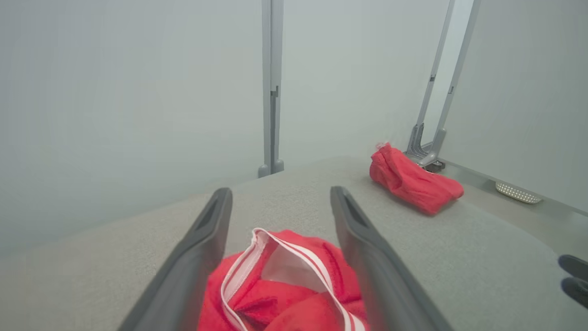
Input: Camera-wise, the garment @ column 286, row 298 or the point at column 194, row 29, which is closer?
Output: garment @ column 286, row 298
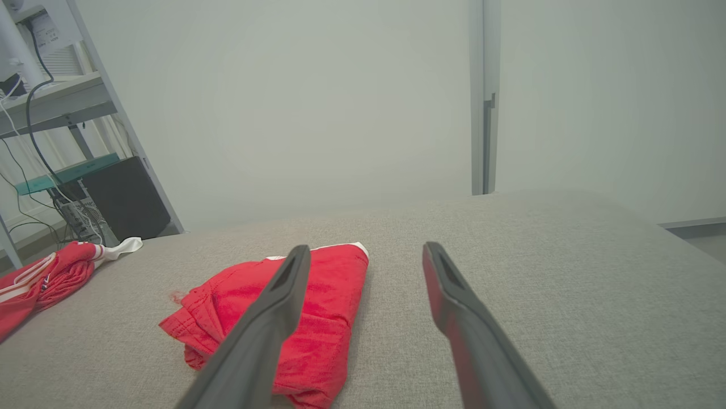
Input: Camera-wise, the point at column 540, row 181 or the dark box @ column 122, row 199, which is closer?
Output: point at column 540, row 181
